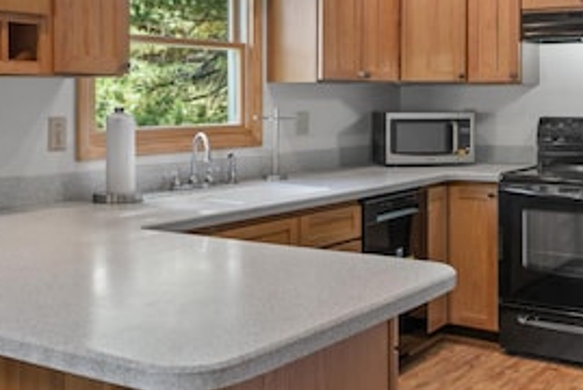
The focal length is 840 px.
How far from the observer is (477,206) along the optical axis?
13.8ft

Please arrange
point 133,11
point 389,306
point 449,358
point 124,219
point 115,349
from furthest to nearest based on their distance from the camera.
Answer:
point 449,358, point 133,11, point 124,219, point 389,306, point 115,349

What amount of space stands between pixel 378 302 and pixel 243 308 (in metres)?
0.25

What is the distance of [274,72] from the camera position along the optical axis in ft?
13.6

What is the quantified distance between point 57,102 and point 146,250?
1.12 meters

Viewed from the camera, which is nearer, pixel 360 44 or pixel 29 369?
pixel 29 369

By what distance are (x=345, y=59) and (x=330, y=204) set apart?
995 millimetres

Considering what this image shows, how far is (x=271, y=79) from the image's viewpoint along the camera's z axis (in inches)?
163

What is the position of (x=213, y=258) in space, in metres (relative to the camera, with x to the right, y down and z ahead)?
(-0.19, 0.15, 2.08)

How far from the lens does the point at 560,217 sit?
3.92 metres

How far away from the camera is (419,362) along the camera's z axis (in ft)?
13.3

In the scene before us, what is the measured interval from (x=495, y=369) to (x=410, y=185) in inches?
36.8

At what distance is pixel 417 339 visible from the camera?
13.6 ft

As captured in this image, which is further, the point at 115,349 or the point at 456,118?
the point at 456,118

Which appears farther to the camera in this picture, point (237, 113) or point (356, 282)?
point (237, 113)

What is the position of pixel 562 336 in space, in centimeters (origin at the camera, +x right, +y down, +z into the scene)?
(128, 66, 399)

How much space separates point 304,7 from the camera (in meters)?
3.99

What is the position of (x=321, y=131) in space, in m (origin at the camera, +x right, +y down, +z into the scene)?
(0.17, -0.35, 4.51)

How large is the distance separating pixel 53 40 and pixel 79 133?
60 centimetres

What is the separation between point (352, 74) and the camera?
4.21 metres

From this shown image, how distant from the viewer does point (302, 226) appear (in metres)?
3.31

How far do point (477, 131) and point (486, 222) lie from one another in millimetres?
876

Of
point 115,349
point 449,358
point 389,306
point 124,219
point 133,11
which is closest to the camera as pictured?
point 115,349
